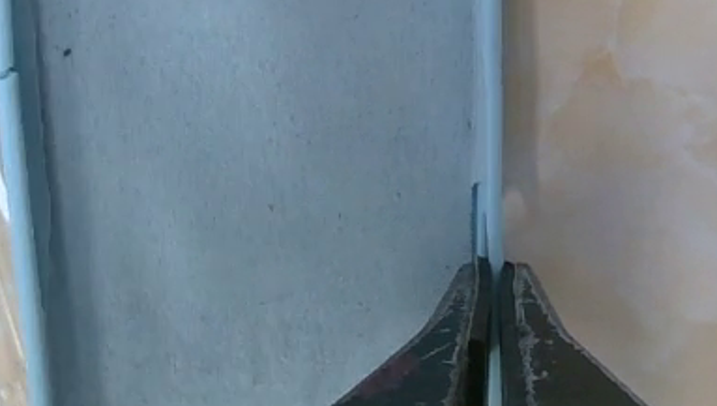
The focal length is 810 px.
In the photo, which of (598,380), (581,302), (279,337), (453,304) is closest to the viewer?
(598,380)

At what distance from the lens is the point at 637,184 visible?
0.443 feet

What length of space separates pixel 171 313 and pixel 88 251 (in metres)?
0.022

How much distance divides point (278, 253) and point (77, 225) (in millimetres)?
44

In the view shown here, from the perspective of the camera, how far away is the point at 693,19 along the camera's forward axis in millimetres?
125

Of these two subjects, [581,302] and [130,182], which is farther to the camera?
[130,182]

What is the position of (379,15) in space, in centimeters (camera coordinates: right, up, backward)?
(0.4, 3.5, -15.1)

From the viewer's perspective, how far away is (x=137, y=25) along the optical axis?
0.169 metres

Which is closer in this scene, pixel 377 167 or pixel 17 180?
pixel 377 167

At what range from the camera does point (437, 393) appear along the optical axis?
0.087 m

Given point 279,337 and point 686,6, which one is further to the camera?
point 279,337

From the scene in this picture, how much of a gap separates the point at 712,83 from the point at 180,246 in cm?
11.0

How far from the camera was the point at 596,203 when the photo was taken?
5.47 inches

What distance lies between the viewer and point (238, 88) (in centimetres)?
16.5

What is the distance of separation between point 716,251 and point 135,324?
0.119 m

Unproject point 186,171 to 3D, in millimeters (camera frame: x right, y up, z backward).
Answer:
(-33, 7, -172)

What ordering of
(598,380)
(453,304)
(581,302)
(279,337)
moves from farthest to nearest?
(279,337), (581,302), (453,304), (598,380)

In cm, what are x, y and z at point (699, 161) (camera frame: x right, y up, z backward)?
(5.7, 0.7, -12.9)

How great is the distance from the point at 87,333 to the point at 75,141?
0.135ft

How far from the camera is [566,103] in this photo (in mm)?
138

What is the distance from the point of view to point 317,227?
6.47 inches

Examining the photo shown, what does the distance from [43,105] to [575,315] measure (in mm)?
115

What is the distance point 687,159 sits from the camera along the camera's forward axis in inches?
5.11
